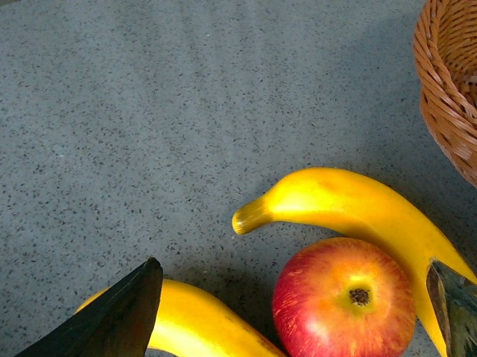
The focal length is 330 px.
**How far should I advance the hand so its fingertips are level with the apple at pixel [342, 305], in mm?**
29 millimeters

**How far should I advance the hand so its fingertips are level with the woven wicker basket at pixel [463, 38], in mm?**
241 millimeters

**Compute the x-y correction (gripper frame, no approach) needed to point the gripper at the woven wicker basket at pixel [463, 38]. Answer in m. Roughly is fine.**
0.17 meters to the right, then 0.05 meters up

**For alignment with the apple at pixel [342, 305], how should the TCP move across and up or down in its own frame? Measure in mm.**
29 millimeters to the right, then 47 millimeters down

